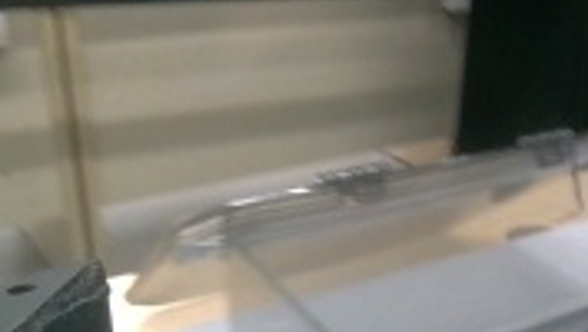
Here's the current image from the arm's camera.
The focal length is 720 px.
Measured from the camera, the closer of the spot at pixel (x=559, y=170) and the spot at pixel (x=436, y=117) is the spot at pixel (x=559, y=170).
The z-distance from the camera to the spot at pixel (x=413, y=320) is 0.32 m.
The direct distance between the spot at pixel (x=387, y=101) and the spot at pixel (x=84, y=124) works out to 0.72 m.
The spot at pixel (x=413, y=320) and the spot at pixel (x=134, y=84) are 1.24 m apart.
